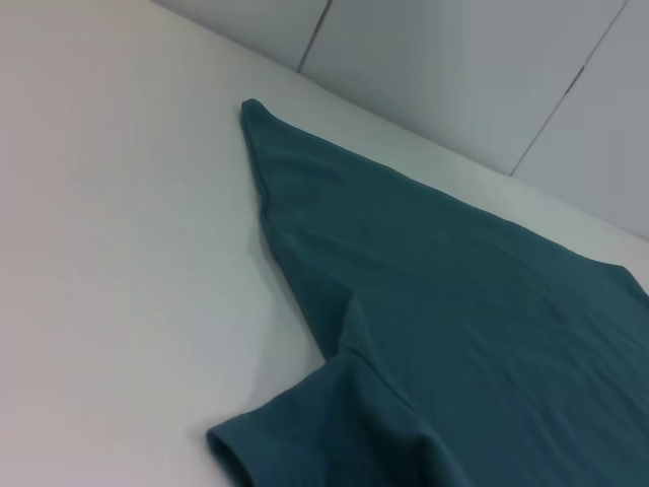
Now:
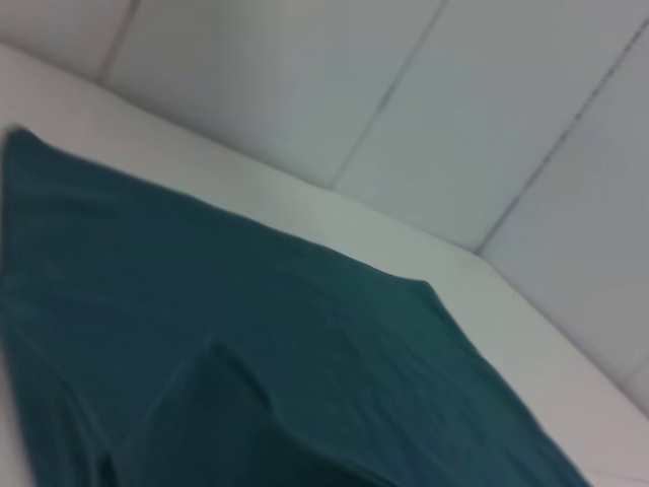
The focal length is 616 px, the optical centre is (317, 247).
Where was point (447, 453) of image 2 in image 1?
out of view
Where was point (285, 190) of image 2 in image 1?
[470, 173]
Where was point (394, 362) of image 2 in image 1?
[605, 334]
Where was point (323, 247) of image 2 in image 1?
[516, 225]
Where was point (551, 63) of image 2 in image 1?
out of view
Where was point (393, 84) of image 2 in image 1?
[587, 67]
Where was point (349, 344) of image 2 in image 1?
[558, 311]
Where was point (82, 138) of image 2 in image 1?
[297, 116]
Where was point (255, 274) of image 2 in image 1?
[459, 239]
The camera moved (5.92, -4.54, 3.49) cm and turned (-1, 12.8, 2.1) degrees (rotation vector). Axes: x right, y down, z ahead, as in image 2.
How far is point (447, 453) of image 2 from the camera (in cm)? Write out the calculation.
Match in image 1: out of view, so can't triangulate
Depth ≈ 48.1 cm
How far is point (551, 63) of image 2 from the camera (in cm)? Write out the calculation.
Match in image 1: out of view, so can't triangulate
Depth ≈ 106.6 cm
